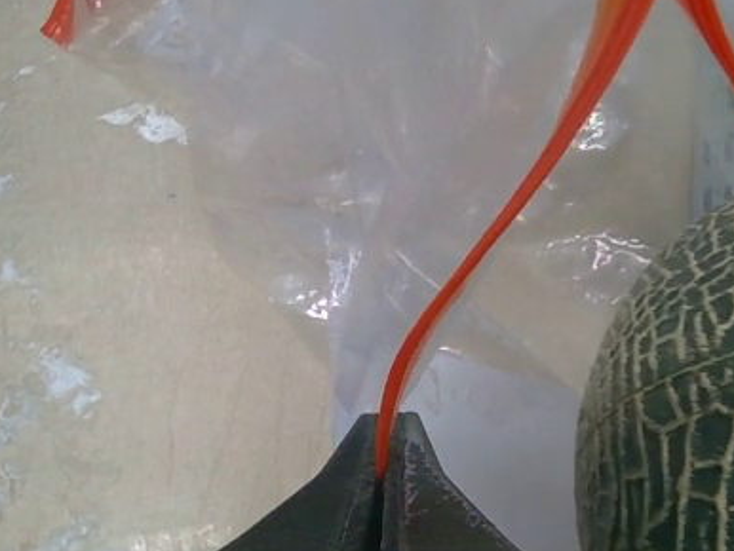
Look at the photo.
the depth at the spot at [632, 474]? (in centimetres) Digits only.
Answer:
11.1
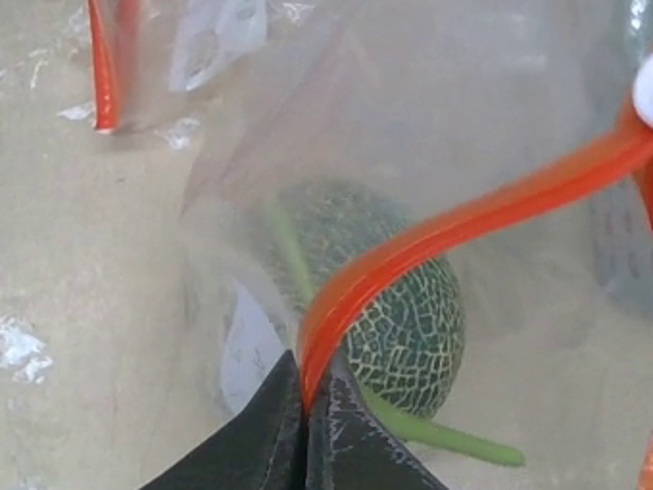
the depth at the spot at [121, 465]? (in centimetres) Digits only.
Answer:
37.7
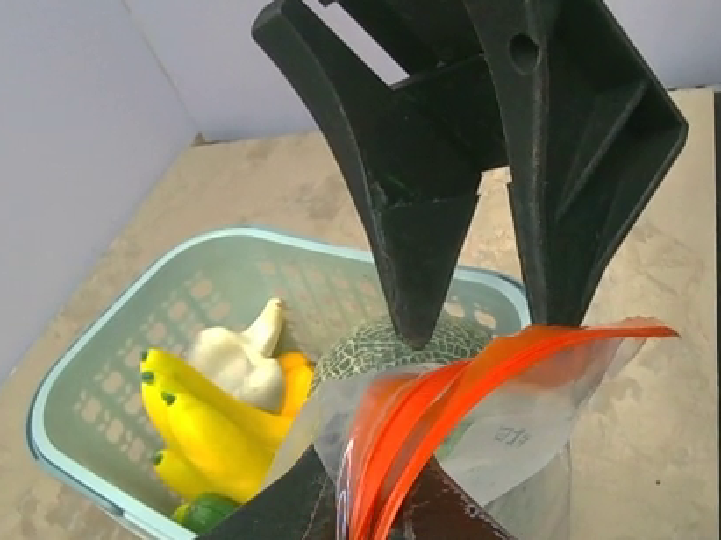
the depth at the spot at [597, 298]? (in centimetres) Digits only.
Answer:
55.0
